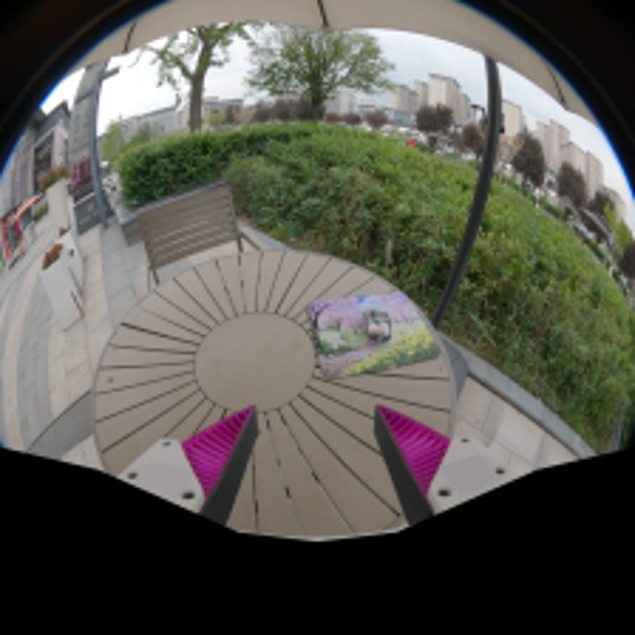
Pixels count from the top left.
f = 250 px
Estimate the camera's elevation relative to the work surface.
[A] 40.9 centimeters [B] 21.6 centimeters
[A]
